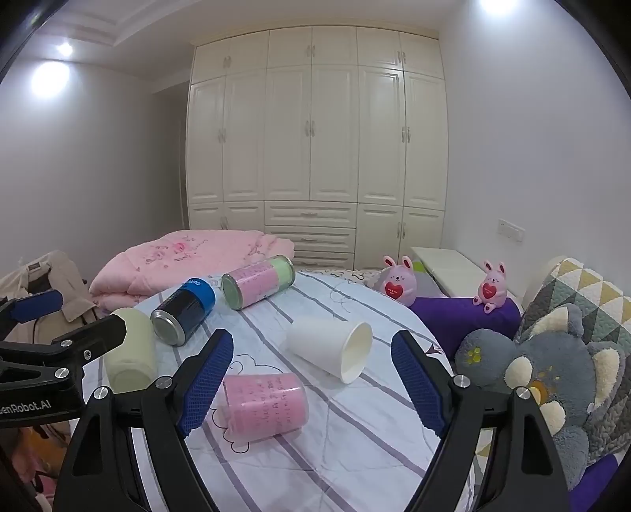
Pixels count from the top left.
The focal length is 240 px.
the round table seen at (x=355, y=453) observed depth: 0.6 ft.
white cup (x, y): (x=329, y=349)
pixel of the cream wardrobe: (x=316, y=150)
